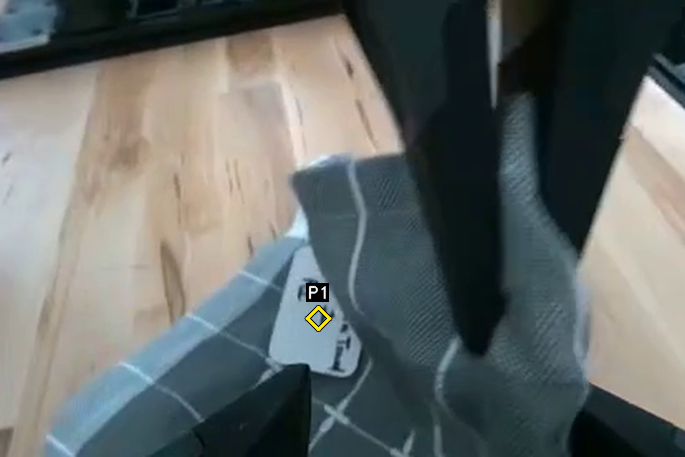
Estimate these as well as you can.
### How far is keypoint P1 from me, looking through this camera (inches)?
9.0 inches

